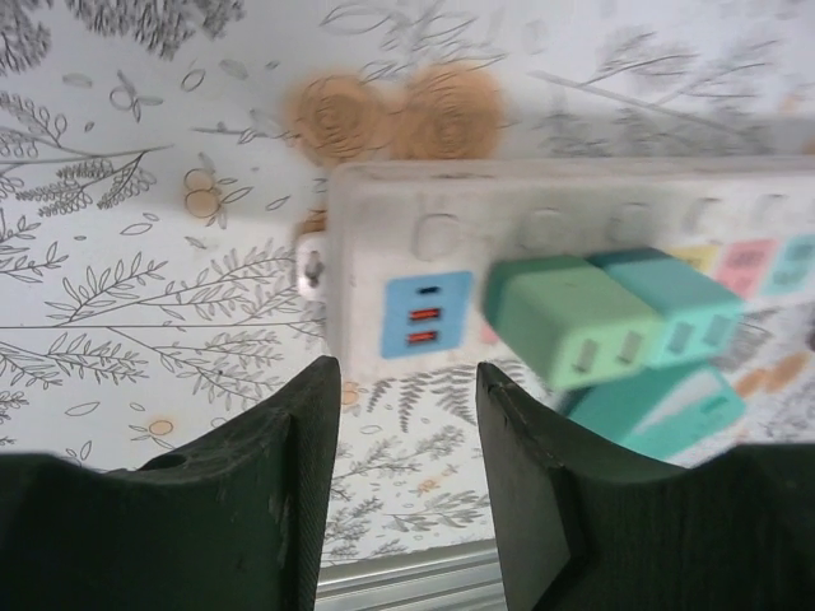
Which is nearer to bumping into the top border of the picture: the white power strip or the teal plug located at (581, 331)?
the white power strip
To switch this shot from landscape to portrait, suppose you rotate it a quarter turn to the left, counterclockwise. Would the white power strip then sit below or above the teal plug?
above
If a spotlight sweeping sideways lit the teal plug first and then the white power strip, which way was it moving, right or left?
right
If a grayscale depth render shows close things white and distant things black, which would be whiter, the teal plug or the white power strip?
the teal plug
If the teal plug were put where the white power strip is and the white power strip where the teal plug is, would the white power strip be moving toward the camera?
yes
